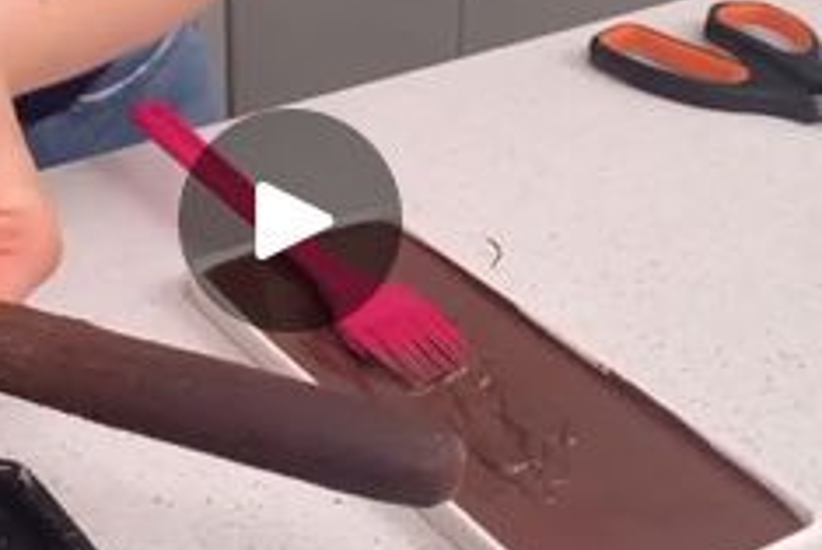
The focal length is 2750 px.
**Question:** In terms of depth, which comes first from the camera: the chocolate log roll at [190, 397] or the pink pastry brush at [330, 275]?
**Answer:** The chocolate log roll.

